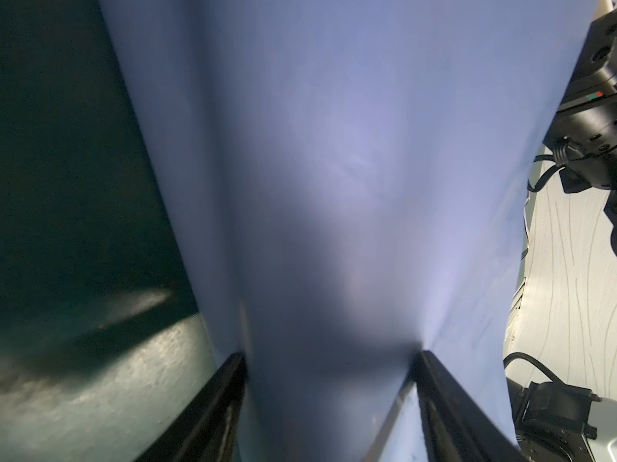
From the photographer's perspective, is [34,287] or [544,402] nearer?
[34,287]

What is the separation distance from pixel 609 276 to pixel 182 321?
722mm

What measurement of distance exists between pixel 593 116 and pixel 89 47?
25.9 cm

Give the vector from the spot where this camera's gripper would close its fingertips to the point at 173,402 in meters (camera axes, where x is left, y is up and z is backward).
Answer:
(0.065, -0.021, -0.024)

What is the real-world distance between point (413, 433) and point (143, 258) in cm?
12.0

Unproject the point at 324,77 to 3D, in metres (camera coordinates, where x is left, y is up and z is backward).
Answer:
(-0.003, 0.027, -0.048)

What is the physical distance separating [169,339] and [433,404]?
0.101 meters

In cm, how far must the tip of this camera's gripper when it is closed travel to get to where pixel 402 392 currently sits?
2.9

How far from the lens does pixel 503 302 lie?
0.123 meters

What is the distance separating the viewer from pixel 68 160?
0.084 metres

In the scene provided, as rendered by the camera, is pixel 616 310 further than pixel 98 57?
Yes

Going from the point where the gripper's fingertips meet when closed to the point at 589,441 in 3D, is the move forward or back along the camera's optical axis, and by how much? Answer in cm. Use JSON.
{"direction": "forward", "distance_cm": 18.5}

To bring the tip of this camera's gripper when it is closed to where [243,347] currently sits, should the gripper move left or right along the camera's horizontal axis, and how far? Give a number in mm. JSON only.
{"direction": "left", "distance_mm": 28}

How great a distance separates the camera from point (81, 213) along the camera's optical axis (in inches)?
3.47

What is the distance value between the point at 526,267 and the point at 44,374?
74.0cm

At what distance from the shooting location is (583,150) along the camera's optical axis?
0.168m

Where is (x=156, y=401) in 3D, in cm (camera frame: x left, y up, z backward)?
(6.2, -6.6, -11.5)

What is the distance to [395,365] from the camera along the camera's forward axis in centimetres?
9.2

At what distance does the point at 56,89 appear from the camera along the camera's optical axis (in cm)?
7.9

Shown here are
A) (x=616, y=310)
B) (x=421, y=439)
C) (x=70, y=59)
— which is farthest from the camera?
(x=616, y=310)

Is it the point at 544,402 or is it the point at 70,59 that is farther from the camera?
the point at 544,402

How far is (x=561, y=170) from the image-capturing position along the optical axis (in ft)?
0.634

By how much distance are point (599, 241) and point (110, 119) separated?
0.713m

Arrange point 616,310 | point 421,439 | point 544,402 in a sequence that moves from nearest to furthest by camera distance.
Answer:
1. point 421,439
2. point 544,402
3. point 616,310

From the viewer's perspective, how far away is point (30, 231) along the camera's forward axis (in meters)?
0.083

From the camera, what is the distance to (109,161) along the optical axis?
3.51 inches

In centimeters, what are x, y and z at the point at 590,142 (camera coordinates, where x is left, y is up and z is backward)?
(-19.6, 5.7, -16.2)
